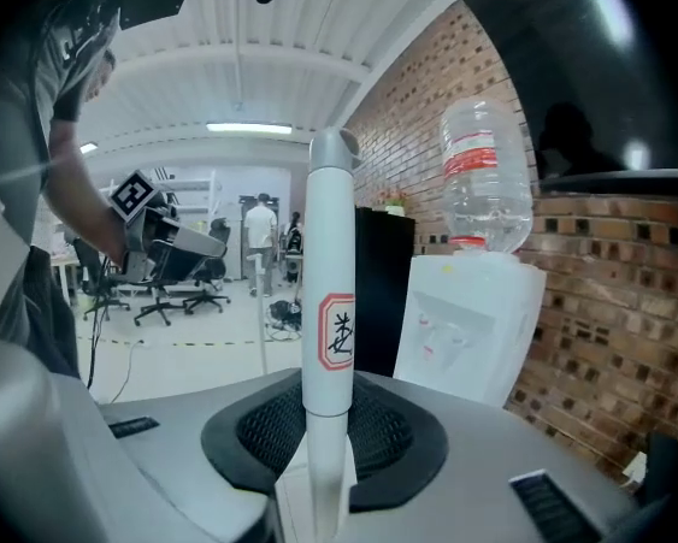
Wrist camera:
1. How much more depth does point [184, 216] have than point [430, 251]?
Just about 1.71 metres.
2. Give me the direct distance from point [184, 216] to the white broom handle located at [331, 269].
About 4.01 metres apart.
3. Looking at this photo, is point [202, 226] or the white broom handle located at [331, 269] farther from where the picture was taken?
Probably point [202, 226].
